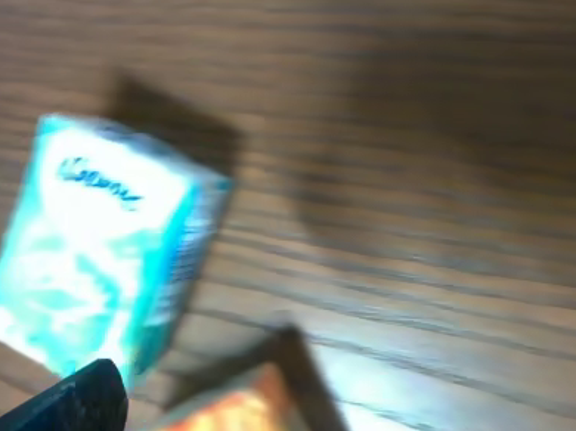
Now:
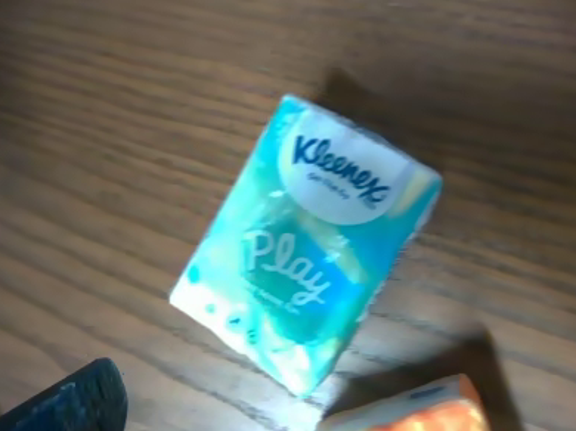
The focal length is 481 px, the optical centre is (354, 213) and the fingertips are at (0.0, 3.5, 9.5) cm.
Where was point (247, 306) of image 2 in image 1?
[39, 324]
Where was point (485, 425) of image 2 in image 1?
[272, 412]
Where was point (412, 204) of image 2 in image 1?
[172, 210]
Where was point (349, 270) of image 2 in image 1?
[123, 280]
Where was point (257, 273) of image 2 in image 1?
[42, 292]
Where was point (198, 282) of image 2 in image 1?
out of view
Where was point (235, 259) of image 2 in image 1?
[20, 280]
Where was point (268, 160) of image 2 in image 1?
[33, 181]
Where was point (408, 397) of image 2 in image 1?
[210, 391]
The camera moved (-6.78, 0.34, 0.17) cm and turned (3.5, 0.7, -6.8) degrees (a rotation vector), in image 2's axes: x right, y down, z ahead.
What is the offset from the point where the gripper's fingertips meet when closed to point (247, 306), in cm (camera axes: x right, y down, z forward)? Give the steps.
Match in image 1: (39, 324)
Lens distortion: small
With the camera's turn undone = (39, 324) rotated by (-3.5, -0.7, 6.8) degrees = (13, 317)
Shift in x = 13 - 247 = -234 px
Pixels from centre = 13 - 354 = -341 px
Depth = (focal length * move right - pixels from centre * move ahead) / shift = (481 * (-6.78) - (-341) * 0.17) / (-234) = (-3261.18 - (-57.97)) / (-234) = -3203.21 / (-234) = 13.7 cm
Right of the camera = (x - centre x) * depth / focal length = (247 - 354) * 13.7 / 481 = -3.0 cm
Down from the camera = (y - centre y) * depth / focal length = (306 - 213) * 13.7 / 481 = 2.6 cm
Offset = (right, down, depth) - fingertips = (-3.0, 2.6, 13.7) - (0.0, 3.5, 9.5) = (-3.0, -0.9, 4.2) cm
If I closed now, would that point be between the fingertips? no
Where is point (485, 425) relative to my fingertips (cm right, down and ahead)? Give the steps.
Match in image 1: (272, 412)
Lens distortion: small
With the camera's turn undone = (272, 412) rotated by (-3.5, -0.7, 6.8) degrees = (238, 436)
Shift in x = 238 - 485 = -247 px
Pixels from centre = 238 - 354 = -116 px
Depth = (focal length * move right - pixels from centre * move ahead) / shift = (481 * (-6.78) - (-116) * 0.17) / (-247) = (-3261.18 - (-19.72)) / (-247) = -3241.46 / (-247) = 13.1 cm
Right of the camera = (x - centre x) * depth / focal length = (485 - 354) * 13.1 / 481 = 3.6 cm
Down from the camera = (y - centre y) * depth / focal length = (425 - 213) * 13.1 / 481 = 5.8 cm
Offset = (right, down, depth) - fingertips = (3.6, 5.8, 13.1) - (0.0, 3.5, 9.5) = (3.6, 2.3, 3.6) cm
If I closed now, would that point be between the fingertips? no
